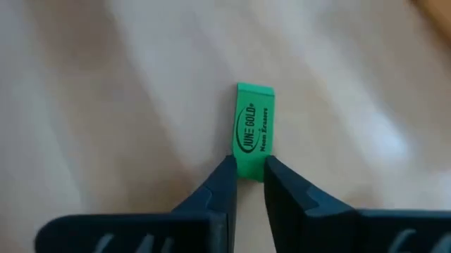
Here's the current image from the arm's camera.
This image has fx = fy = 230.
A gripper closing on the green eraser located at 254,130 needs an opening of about 1.9 cm.
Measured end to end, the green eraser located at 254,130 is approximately 4.6 cm.
